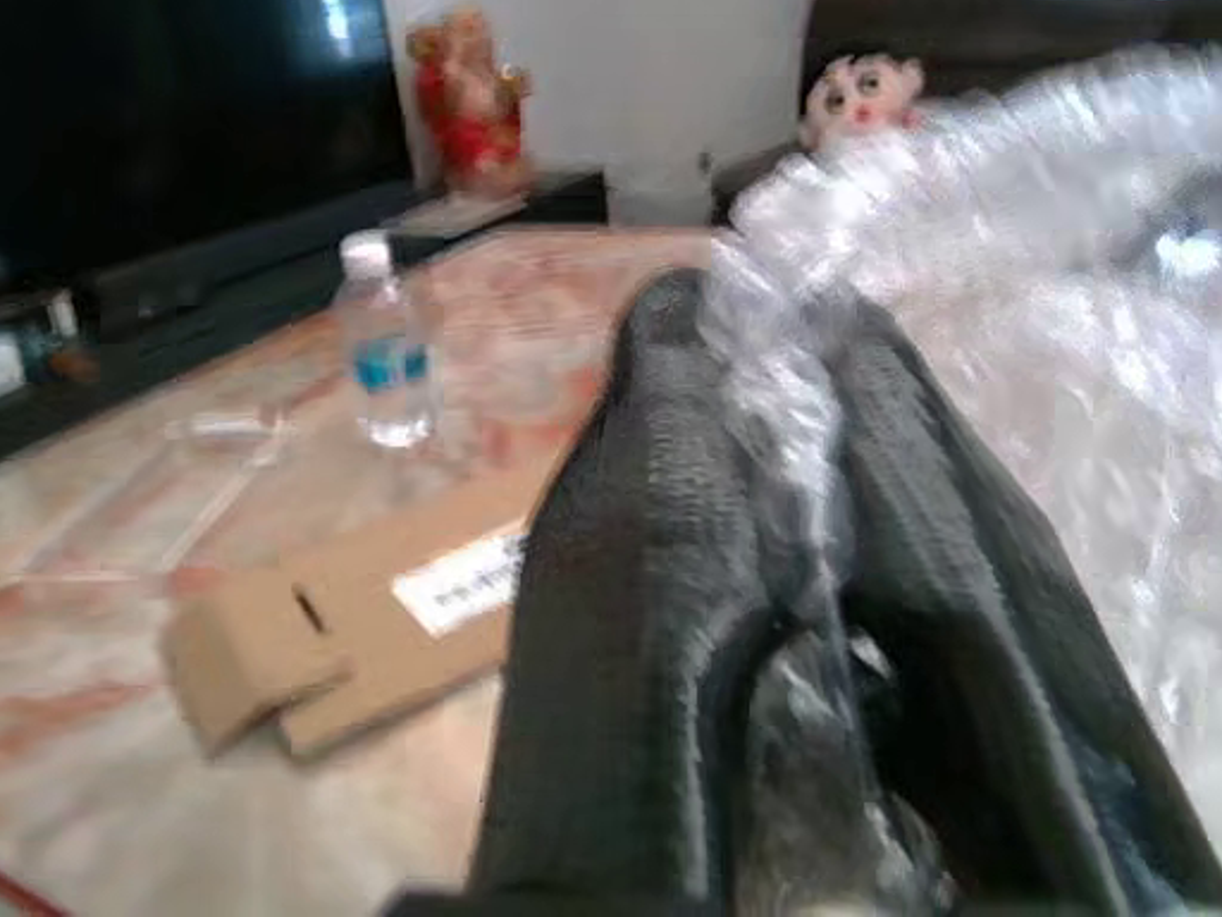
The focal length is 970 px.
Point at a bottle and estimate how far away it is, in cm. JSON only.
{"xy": [387, 354], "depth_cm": 61.2}
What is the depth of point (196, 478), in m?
0.62
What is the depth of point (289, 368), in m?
0.81
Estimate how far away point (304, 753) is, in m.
0.36
